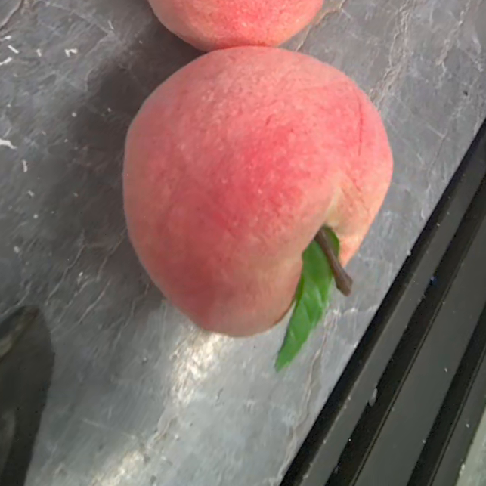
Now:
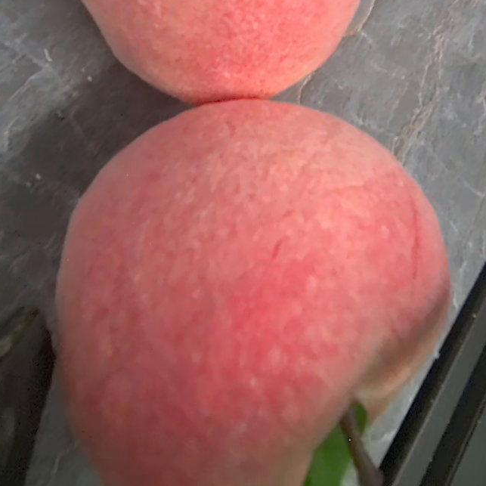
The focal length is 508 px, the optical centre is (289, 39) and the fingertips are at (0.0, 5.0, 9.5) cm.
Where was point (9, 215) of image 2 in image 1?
[91, 135]
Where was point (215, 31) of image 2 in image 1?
out of view
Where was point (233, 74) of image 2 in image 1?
[248, 23]
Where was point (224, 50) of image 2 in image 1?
[242, 5]
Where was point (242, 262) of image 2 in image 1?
[247, 128]
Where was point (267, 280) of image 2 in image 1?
[263, 136]
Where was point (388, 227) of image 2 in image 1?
[340, 110]
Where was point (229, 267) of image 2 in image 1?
[239, 131]
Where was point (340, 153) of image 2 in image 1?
[307, 70]
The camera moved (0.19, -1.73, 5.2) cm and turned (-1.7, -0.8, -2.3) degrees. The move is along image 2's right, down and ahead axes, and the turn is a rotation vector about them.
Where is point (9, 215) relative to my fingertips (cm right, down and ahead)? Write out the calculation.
Match in image 1: (91, 135)
Lens distortion: small
With the camera's turn undone = (91, 135) rotated by (1.7, 0.8, 2.3) degrees = (97, 111)
Shift in y = 111 - 215 = -104 px
Pixels from centre = 111 - 39 = 72 px
Depth = (focal length · move down - pixels from centre · move ahead) / shift = (508 · (-1.73) - 72 · 5.2) / (-104) = (-878.84 - 374.4) / (-104) = -1253.24 / (-104) = 12.1 cm
Right of the camera ≈ -6.7 cm
Down from the camera ≈ 3.9 cm
Offset = (right, down, depth) - fingertips = (-6.7, 3.9, 12.1) - (0.0, 5.0, 9.5) = (-6.7, -1.1, 2.6) cm
Is that point where the fingertips would close? no
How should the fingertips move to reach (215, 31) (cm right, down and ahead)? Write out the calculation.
Match in image 1: out of view, so can't triangulate
Estimated depth ≈ 10.3 cm
Right of the camera = (x - centre x) · depth / focal length = (215 - 289) · 10.3 / 508 = -1.5 cm
Down from the camera = (y - centre y) · depth / focal length = (31 - 39) · 10.3 / 508 = -0.2 cm
Offset = (right, down, depth) - fingertips = (-1.5, -0.2, 10.3) - (0.0, 5.0, 9.5) = (-1.5, -5.2, 0.8) cm
Is that point where the fingertips would close? no
